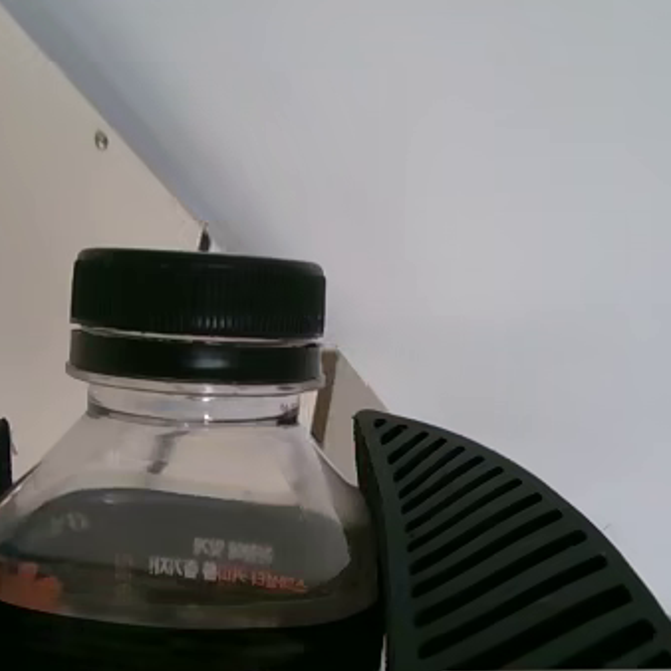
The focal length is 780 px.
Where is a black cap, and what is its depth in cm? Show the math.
Position in the image: (207, 296)
Endpoints: (73, 310), (323, 323)
Size in the image = √((323 − 73)² + (323 − 310)²) = 250 px
Physical size ≈ 3.5 cm
Depth = focal length × physical size / size in the image = 780 × 3.5 / 250 = 10.9 cm
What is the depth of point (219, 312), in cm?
10.1
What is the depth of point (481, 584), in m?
0.086
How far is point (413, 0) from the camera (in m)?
0.497
